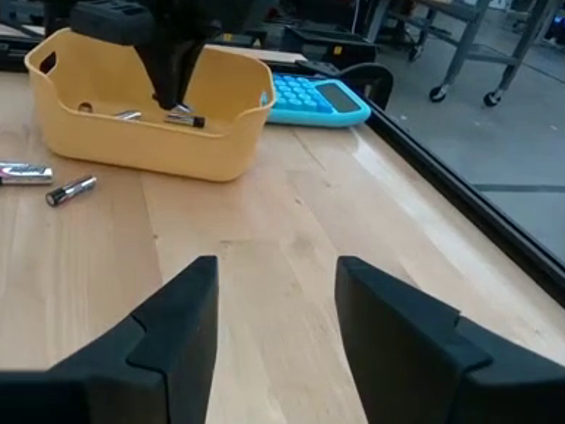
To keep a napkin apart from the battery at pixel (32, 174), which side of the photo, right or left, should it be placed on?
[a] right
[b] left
a
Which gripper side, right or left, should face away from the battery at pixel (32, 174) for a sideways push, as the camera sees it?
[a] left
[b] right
b
